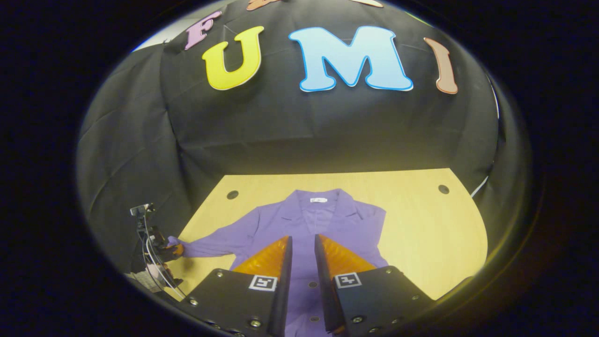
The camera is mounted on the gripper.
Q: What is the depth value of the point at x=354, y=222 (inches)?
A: 14.9 inches
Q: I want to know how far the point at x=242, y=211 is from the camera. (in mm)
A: 502 millimetres
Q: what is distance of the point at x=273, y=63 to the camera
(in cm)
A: 40.5 centimetres
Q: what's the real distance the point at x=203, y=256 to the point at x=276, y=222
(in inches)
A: 11.0 inches
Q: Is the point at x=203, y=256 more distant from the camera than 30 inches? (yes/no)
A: no
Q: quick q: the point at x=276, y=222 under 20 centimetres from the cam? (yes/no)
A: no
